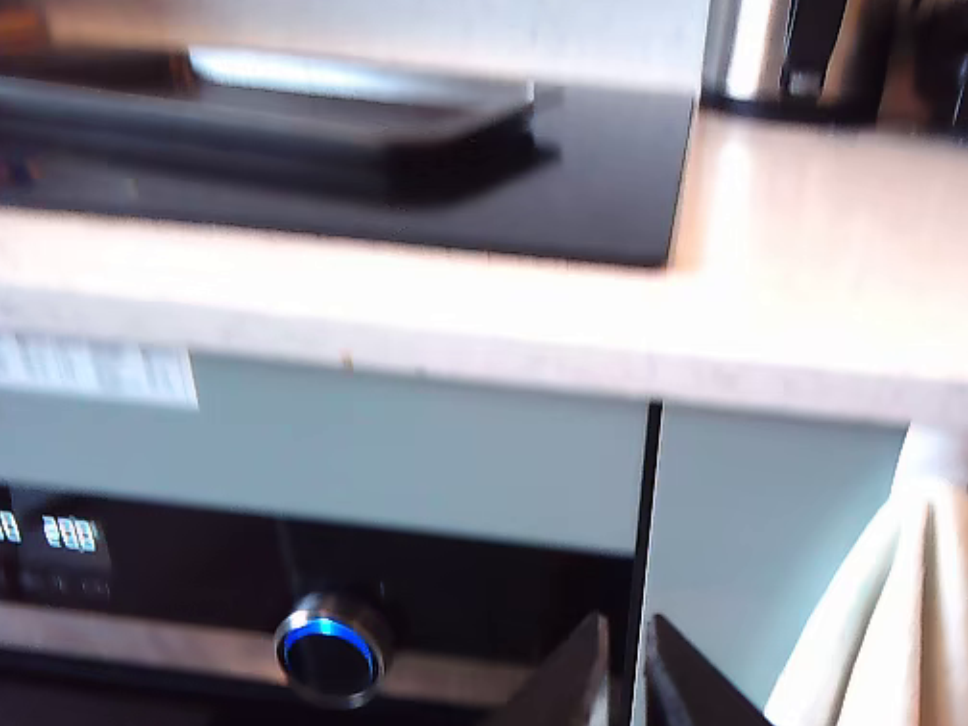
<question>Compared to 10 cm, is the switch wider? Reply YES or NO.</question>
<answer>NO</answer>
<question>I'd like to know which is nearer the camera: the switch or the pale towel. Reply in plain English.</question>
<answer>It looks like the pale towel is nearer.</answer>
